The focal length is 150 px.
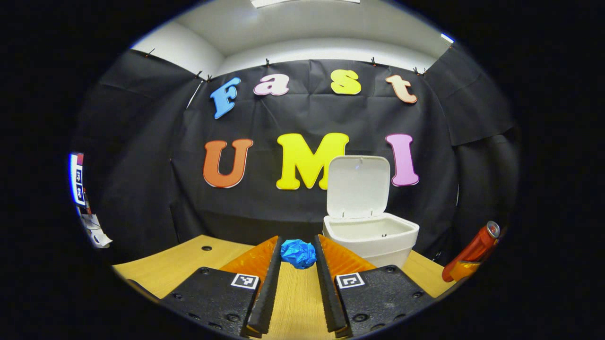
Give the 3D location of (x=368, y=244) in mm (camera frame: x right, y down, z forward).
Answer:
(118, 142, 217)

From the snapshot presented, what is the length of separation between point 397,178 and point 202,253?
3.119ft

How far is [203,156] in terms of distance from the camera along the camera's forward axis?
664 millimetres

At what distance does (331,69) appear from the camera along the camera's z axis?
72.4 cm

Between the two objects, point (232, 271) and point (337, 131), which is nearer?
point (232, 271)

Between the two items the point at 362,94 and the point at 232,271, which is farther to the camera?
the point at 362,94

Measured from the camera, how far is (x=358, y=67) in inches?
28.30

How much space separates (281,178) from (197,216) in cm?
51.1

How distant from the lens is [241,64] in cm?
75.4

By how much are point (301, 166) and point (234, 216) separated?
0.405 meters

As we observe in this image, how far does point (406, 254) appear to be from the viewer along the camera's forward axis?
0.225 meters

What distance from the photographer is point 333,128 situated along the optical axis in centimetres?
68.9

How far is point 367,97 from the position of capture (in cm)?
69.6

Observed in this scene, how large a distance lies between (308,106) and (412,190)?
0.721m

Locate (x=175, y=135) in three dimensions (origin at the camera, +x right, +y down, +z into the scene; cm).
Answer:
(-74.1, -25.2, 63.7)

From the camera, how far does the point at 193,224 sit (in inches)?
24.32

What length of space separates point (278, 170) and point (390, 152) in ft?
1.779

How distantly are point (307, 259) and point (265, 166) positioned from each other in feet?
1.957

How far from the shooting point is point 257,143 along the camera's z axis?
68.6cm

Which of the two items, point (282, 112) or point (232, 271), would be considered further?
point (282, 112)

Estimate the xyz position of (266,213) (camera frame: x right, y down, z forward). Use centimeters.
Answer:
(-15.3, 20.1, 63.6)
